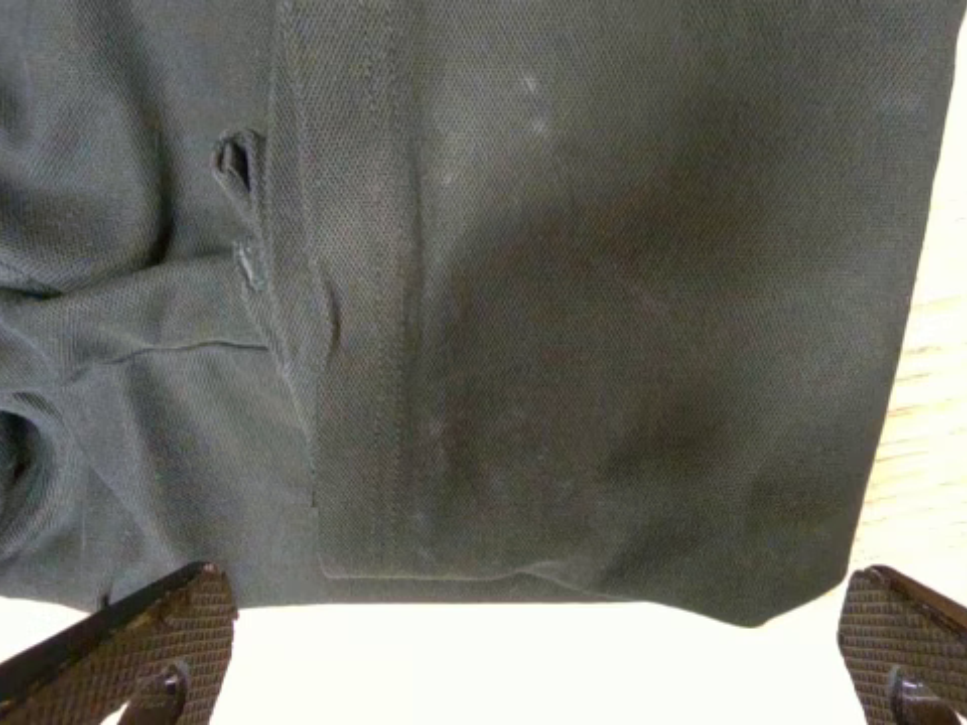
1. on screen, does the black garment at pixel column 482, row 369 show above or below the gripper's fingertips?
above
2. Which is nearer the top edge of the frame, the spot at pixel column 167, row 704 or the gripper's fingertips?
the gripper's fingertips
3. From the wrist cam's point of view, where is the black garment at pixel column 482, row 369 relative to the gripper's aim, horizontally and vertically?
left by 0.5 inches, up by 0.0 inches
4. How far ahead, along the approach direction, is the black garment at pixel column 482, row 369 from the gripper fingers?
~3.0 inches
